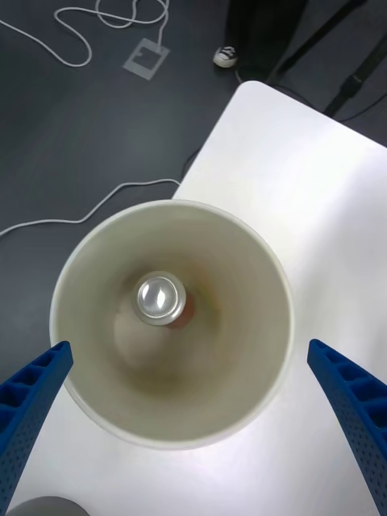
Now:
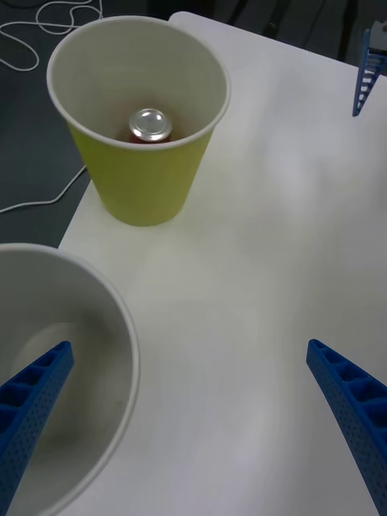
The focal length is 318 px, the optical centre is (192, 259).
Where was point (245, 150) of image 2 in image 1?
[295, 285]
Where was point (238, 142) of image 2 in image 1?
[288, 273]
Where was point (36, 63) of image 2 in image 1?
[88, 59]
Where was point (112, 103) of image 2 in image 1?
[144, 262]
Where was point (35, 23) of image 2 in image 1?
[94, 12]
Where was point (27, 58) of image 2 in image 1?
[80, 52]
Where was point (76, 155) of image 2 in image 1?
[112, 171]
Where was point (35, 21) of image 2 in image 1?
[95, 9]
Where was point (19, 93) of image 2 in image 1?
[65, 91]
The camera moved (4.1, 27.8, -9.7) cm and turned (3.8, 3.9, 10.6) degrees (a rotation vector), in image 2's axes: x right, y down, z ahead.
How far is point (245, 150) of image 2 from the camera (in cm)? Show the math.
Match in image 1: (295, 285)
Lens distortion: small
Corrected for the turn = (295, 285) rotated by (-3.8, -3.9, -10.6) degrees = (277, 288)
Shift in y = 288 - 150 = 138 px
Pixels from centre = 288 - 259 = 29 px
Depth = (focal length × move down - pixels from centre × move ahead) / shift = (318 × 27.8 - 29 × (-9.7)) / 138 = (8840.4 - (-281.3)) / 138 = 9121.7 / 138 = 66.1 cm
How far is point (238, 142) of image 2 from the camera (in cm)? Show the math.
Match in image 1: (288, 273)
Lens distortion: small
Corrected for the turn = (288, 273) rotated by (-3.8, -3.9, -10.6) degrees = (268, 278)
Shift in y = 278 - 142 = 136 px
Pixels from centre = 278 - 259 = 19 px
Depth = (focal length × move down - pixels from centre × move ahead) / shift = (318 × 27.8 - 19 × (-9.7)) / 136 = (8840.4 - (-184.3)) / 136 = 9024.7 / 136 = 66.4 cm
